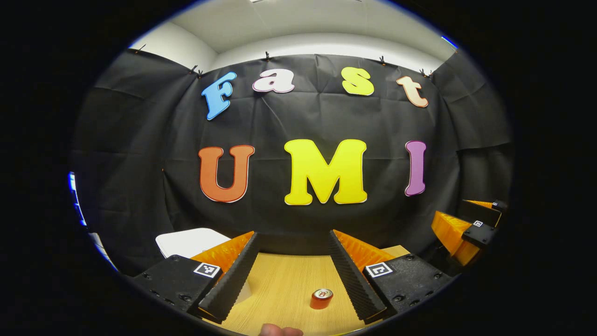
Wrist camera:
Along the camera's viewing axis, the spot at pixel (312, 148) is 58.9 cm out.
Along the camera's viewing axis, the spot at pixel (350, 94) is 59.2 cm out.
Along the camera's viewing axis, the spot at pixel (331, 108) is 59.4 cm out.
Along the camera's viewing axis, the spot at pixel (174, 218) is 60.3 cm out.
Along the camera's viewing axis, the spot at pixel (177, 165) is 62.2 cm out.
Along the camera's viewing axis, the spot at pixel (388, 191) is 56.0 cm out.
